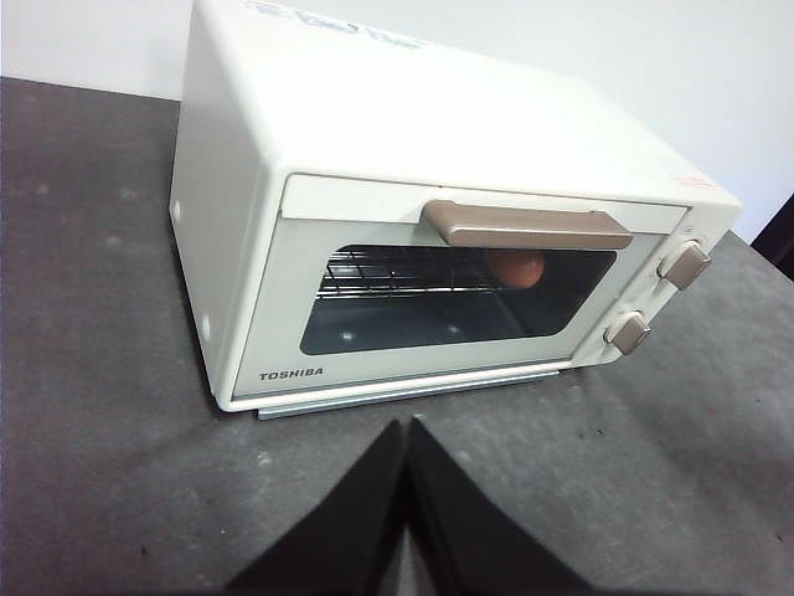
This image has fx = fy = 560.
Q: Would the hand remain short of the reddish-brown egg following a 0.1 metres forward move along its axis? Answer yes or no.
A: Yes
Q: teleop check: sideways distance from claw to the reddish-brown egg (metres)? Leave out the unit. Count right as positive.
A: +0.085
